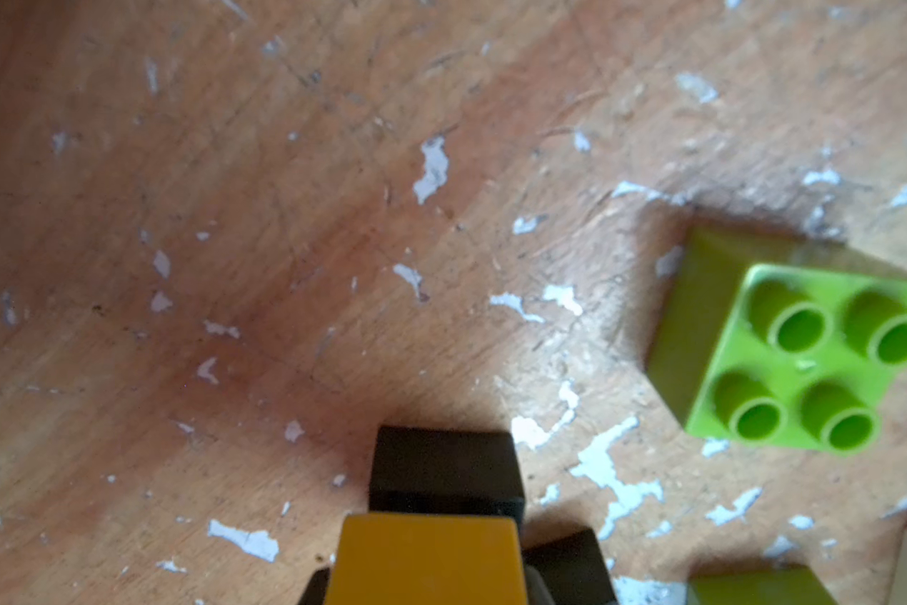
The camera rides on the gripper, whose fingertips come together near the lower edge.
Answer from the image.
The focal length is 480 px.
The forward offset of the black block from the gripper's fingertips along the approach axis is 12 mm.
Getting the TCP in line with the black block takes 5 mm to the right and 18 mm up.
